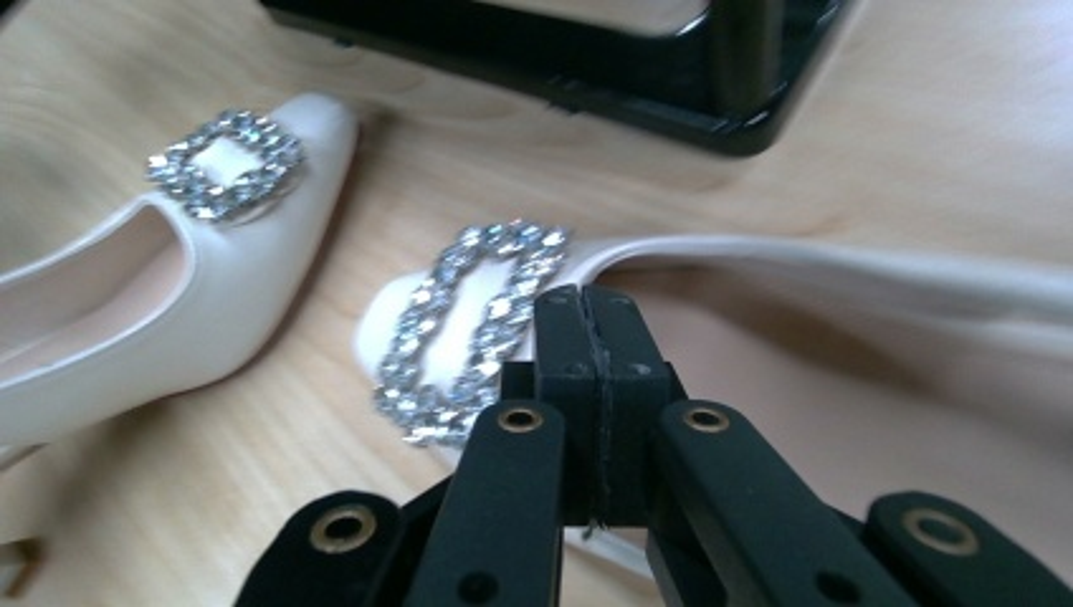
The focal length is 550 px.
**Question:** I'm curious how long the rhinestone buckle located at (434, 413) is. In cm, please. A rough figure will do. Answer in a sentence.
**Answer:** Tip to tip, the rhinestone buckle located at (434, 413) measures about 7 cm.

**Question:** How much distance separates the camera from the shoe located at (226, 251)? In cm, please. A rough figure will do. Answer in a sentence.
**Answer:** From the viewpoint of this photo, the shoe located at (226, 251) is 17 cm away.

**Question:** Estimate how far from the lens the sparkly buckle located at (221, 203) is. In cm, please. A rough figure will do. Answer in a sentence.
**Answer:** The estimated depth of the sparkly buckle located at (221, 203) from the camera is 17 cm.

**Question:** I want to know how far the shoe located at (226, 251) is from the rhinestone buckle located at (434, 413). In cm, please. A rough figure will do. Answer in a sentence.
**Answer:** The direct distance between the shoe located at (226, 251) and the rhinestone buckle located at (434, 413) works out to 8 cm.

